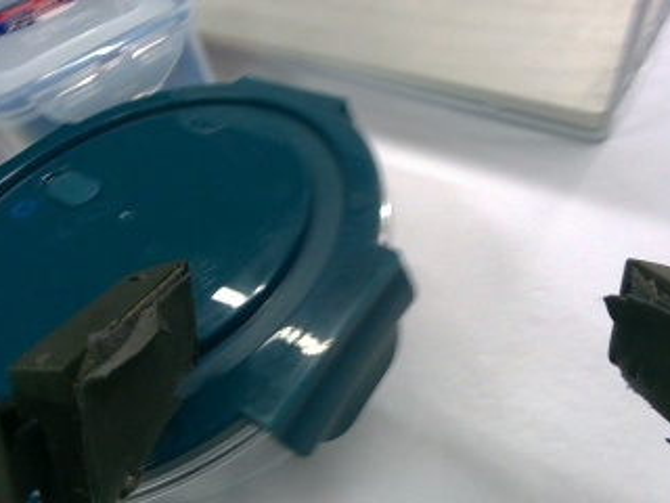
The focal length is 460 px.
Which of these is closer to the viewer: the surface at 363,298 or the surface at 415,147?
surface at 363,298
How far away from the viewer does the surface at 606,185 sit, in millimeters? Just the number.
200
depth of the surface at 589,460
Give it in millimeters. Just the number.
133
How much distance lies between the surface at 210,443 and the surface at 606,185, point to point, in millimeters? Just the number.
197
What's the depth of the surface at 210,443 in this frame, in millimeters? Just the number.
91
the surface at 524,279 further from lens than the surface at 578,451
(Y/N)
Y.
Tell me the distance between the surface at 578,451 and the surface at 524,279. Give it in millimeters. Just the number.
66
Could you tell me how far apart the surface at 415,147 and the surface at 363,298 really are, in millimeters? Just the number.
149
